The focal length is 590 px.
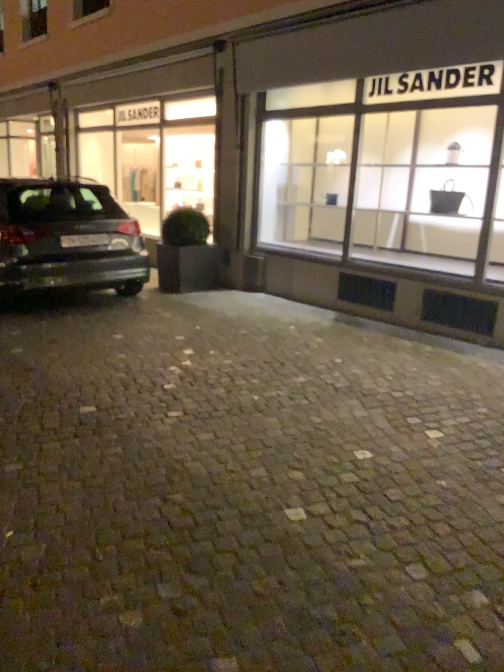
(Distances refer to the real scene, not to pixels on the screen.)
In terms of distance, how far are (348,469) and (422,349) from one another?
224cm

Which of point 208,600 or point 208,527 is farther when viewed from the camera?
point 208,527

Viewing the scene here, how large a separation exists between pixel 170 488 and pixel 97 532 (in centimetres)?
43

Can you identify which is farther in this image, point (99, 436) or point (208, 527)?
point (99, 436)

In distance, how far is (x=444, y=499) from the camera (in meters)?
2.69

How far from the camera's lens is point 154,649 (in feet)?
5.97

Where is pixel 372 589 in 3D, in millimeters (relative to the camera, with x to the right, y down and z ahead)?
(430, 902, 2092)

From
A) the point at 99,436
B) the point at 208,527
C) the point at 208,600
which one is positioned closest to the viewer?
the point at 208,600

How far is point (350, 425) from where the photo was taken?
3.46 m

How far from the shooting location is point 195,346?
16.3 feet

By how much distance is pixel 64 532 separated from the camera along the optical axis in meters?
2.42

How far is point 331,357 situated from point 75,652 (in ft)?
10.5

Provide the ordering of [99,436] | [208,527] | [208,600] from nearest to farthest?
[208,600]
[208,527]
[99,436]

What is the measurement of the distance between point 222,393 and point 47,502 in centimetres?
155

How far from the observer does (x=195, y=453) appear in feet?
10.2

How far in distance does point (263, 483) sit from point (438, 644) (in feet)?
3.74

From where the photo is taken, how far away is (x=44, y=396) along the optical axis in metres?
3.88

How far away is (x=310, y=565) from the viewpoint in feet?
7.30

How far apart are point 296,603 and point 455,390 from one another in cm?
242

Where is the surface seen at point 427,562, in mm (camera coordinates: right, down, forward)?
(669, 863, 2241)

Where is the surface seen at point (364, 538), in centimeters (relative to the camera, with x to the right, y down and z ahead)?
(46, 82, 239)

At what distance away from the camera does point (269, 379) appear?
4221 mm
